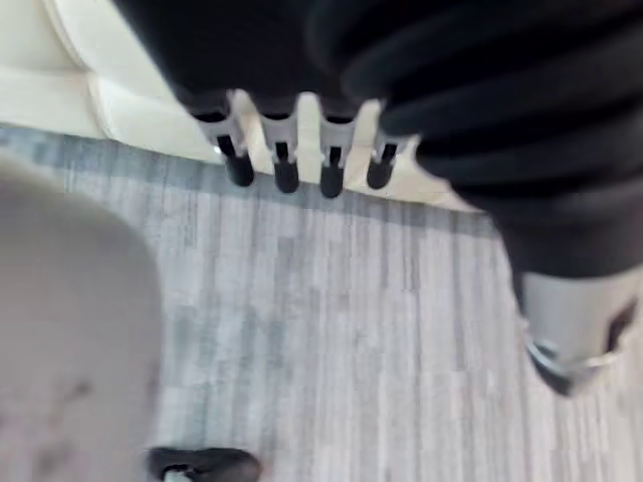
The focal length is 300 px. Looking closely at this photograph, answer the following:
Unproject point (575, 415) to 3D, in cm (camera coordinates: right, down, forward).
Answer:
(62.9, 42.0, 76.5)

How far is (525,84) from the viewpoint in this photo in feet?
0.237

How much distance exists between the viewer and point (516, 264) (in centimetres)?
11.7

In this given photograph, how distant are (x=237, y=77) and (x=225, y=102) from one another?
0.029 metres

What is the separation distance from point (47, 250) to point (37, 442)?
0.279 ft

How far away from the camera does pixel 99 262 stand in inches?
6.51

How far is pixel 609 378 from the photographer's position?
2.676 feet

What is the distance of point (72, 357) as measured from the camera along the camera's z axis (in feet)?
0.481

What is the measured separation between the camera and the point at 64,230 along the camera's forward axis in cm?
15.0

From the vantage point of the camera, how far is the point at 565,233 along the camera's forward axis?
0.096 m

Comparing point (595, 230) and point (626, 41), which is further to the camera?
point (595, 230)

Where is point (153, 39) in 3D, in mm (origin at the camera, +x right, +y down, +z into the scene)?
(-50, -61, 86)

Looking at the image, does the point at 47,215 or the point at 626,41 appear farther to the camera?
the point at 47,215

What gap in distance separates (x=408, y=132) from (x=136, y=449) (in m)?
0.227

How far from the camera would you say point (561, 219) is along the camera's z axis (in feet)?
0.303

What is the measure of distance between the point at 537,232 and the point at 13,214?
0.210 m

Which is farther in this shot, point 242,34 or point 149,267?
point 149,267

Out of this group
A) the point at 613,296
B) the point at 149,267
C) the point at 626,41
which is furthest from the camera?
the point at 149,267

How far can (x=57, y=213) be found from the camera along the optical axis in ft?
0.493

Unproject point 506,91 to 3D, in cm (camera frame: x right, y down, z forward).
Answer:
(4.4, -4.0, 7.5)

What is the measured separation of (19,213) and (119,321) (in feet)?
0.235

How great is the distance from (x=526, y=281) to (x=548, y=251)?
0.064 ft

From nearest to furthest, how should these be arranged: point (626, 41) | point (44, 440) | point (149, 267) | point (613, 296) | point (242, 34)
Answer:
point (626, 41)
point (242, 34)
point (613, 296)
point (44, 440)
point (149, 267)
